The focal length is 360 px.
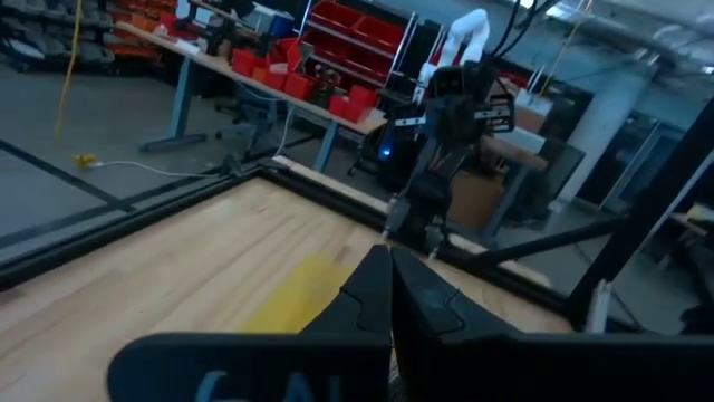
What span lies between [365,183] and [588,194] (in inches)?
133.43

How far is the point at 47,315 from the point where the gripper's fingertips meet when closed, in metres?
0.39

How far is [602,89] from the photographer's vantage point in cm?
463.0

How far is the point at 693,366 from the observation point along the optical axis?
0.116 feet

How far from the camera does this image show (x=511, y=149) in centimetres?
214.5

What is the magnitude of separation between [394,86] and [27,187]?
3439mm

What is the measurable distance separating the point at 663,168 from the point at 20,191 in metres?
2.48

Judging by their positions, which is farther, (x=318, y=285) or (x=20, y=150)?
(x=20, y=150)

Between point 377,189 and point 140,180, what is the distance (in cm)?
207.6

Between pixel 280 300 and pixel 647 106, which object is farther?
pixel 647 106

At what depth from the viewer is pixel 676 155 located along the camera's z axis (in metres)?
0.61

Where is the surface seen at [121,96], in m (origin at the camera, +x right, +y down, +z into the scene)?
(-2.284, -1.034, 3.429)

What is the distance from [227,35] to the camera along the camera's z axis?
2.52 meters

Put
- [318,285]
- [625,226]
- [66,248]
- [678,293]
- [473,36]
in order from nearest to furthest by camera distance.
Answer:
[66,248], [318,285], [625,226], [473,36], [678,293]

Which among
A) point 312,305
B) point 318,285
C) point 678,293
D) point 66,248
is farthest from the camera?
point 678,293

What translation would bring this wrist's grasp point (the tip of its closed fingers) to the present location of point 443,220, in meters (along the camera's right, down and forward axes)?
(0.172, 0.015, 0.675)

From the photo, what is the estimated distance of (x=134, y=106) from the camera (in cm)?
331.7

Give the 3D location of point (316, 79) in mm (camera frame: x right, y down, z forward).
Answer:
(-272, -783, 2269)

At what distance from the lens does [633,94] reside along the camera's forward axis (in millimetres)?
4580

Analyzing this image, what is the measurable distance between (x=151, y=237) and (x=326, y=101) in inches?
74.79

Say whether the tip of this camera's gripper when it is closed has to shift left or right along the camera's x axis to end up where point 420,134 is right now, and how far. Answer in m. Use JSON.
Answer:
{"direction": "right", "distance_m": 0.089}

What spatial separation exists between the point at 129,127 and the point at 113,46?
5.222 ft

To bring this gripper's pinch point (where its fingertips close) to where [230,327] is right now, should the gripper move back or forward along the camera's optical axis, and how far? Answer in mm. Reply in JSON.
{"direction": "forward", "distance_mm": 297}

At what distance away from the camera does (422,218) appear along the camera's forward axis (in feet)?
2.48

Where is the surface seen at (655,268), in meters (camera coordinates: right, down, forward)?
(4.087, 0.883, 4.936)

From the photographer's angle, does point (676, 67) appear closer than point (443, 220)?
No

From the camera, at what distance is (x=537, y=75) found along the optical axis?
473.2 centimetres
